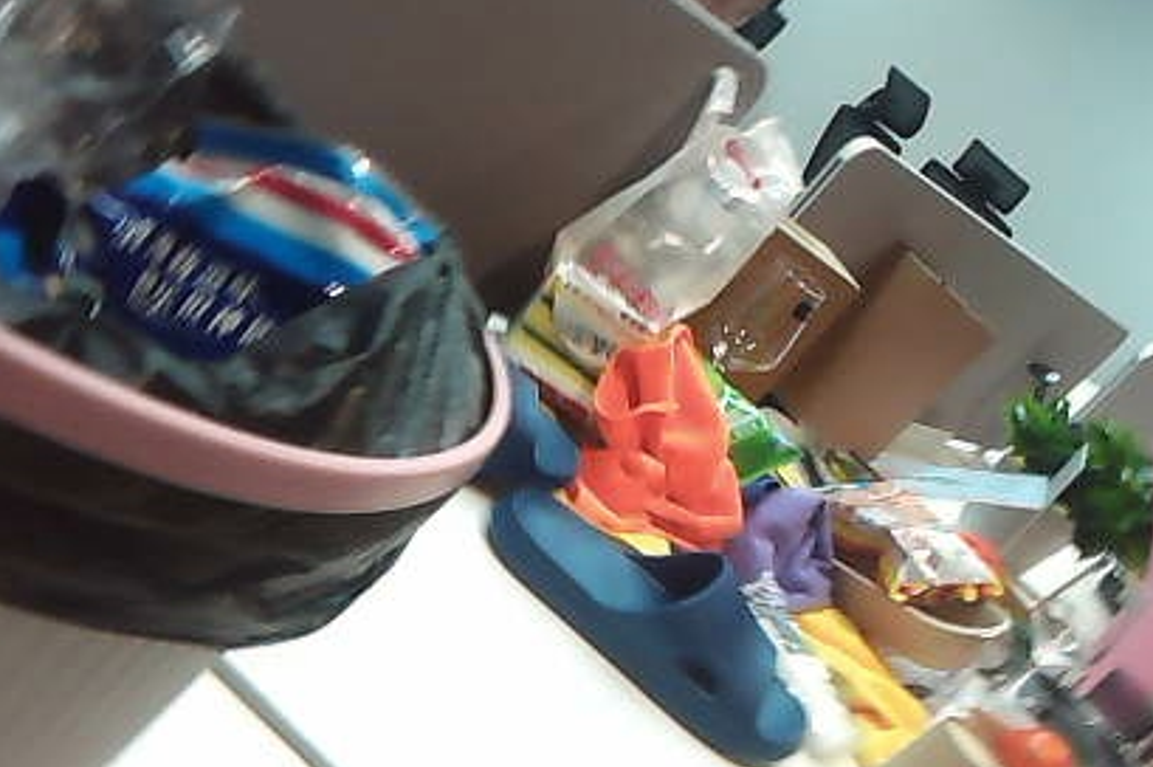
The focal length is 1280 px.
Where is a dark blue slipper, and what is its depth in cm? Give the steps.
Position in the image: (669, 618)
Endpoints: (535, 490), (803, 732)
Size in the image = √((803 - 535)² + (732 - 490)²) = 361 px
Physical size ≈ 26.1 cm
Depth = focal length · physical size / size in the image = 1280 · 26.1 / 361 = 92.5 cm
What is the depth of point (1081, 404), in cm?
251.7
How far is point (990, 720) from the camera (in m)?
1.16
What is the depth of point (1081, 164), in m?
5.10
